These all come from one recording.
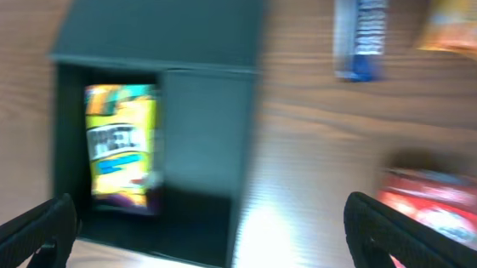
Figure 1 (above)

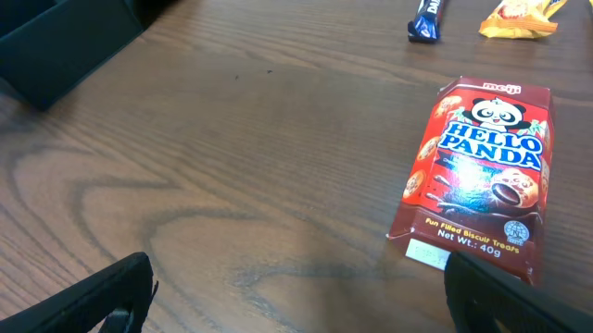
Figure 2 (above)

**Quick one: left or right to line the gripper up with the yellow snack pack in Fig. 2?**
right

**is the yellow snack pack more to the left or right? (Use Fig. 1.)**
left

